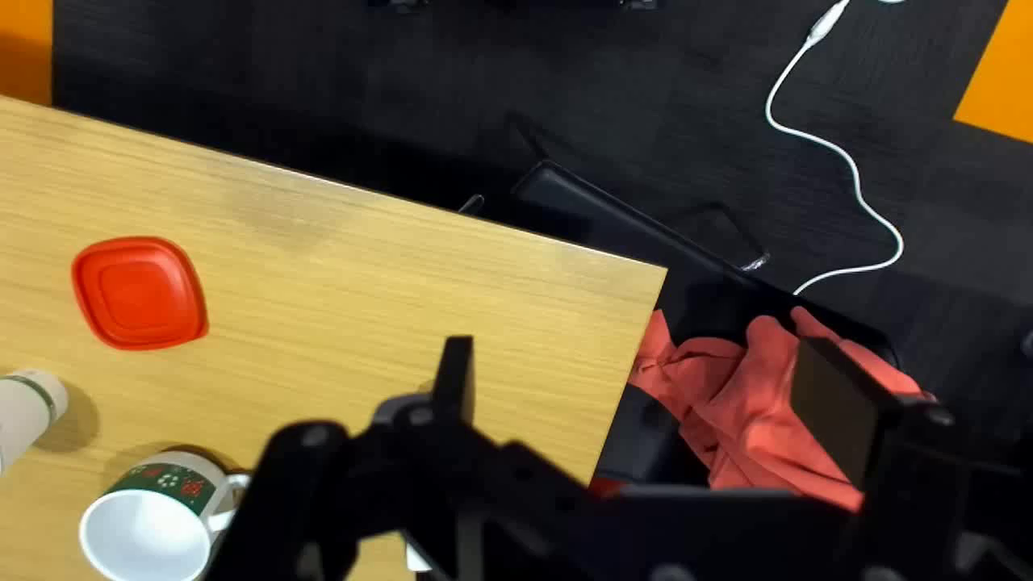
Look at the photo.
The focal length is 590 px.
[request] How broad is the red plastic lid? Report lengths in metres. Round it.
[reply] ~0.12 m.
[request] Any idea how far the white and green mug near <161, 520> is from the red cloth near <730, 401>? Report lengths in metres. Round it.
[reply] ~0.63 m.
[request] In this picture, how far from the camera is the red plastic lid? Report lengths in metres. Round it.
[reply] ~0.58 m.
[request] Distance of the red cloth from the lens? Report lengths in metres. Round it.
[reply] ~0.71 m.
